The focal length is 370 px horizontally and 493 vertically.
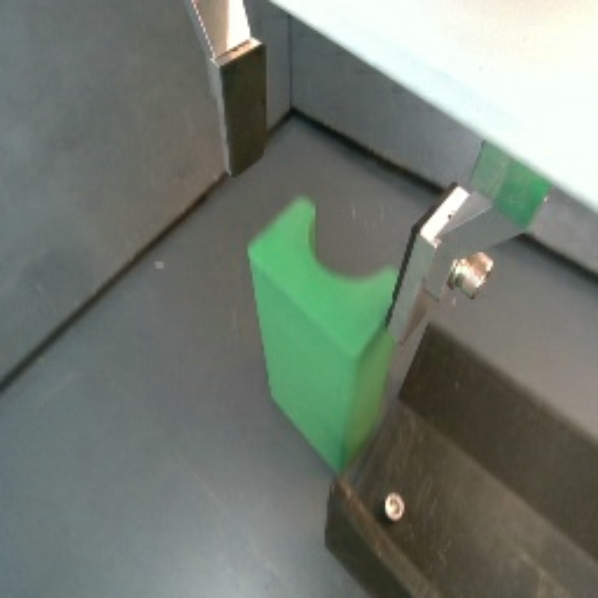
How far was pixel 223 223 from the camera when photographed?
1.021 ft

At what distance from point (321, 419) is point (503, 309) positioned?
15.8 cm

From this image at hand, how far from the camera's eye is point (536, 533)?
185 millimetres

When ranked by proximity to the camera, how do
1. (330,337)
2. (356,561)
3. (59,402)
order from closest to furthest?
(330,337) → (356,561) → (59,402)

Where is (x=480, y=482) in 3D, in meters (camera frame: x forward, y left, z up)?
(0.198, -0.103, -0.074)

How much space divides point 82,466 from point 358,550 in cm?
16.9

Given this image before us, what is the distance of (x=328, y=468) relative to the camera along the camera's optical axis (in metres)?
0.213

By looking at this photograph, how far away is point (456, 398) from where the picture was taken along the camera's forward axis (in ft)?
0.675

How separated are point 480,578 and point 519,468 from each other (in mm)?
48

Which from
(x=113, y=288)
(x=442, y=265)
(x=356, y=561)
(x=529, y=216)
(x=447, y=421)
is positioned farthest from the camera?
(x=113, y=288)

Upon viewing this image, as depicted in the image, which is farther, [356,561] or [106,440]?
[106,440]

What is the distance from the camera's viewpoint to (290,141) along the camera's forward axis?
0.360 meters

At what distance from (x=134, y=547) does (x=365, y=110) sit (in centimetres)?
30.9

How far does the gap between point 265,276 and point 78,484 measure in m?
0.158

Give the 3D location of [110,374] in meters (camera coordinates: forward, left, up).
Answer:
(0.248, 0.123, -0.037)

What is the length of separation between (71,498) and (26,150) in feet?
0.581

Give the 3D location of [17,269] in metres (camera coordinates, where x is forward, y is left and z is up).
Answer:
(0.246, 0.186, 0.016)

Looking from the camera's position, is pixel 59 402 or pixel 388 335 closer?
pixel 388 335

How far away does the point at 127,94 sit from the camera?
0.285m

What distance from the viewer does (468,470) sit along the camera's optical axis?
0.201 m

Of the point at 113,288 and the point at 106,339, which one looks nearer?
the point at 106,339

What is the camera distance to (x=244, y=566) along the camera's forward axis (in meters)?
0.191

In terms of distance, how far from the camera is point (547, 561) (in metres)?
0.179
